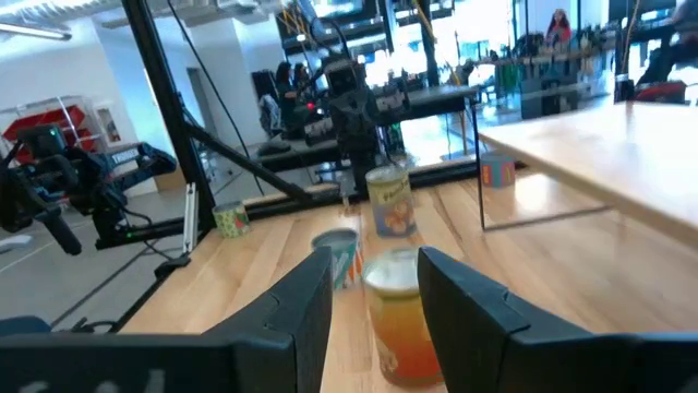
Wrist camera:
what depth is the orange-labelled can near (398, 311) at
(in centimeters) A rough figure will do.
Approximately 27 centimeters.
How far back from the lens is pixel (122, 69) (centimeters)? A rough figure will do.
Approximately 451 centimeters.
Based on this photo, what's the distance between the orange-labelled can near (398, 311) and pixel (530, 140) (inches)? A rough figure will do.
Approximately 10 inches.
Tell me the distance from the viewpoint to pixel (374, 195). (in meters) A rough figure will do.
Approximately 0.55 meters.
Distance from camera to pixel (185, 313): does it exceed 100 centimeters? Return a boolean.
False
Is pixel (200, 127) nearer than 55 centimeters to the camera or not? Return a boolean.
False
